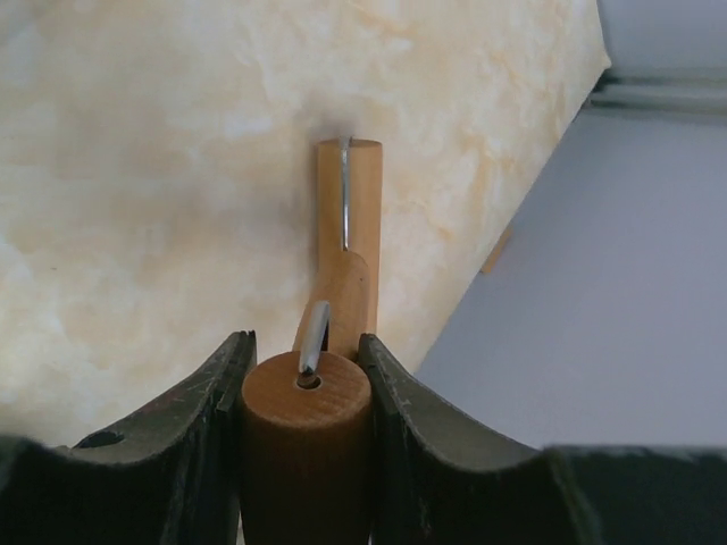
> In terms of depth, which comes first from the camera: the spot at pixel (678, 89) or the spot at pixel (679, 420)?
spot at pixel (679, 420)
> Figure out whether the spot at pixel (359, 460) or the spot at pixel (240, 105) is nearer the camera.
spot at pixel (359, 460)
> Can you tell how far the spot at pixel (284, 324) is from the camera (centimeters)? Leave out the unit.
25.6
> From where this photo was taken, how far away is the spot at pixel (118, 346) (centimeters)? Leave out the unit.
19.6
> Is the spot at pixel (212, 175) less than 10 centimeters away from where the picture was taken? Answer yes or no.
no
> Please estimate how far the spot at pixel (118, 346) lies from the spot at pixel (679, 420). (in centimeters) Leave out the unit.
32.8
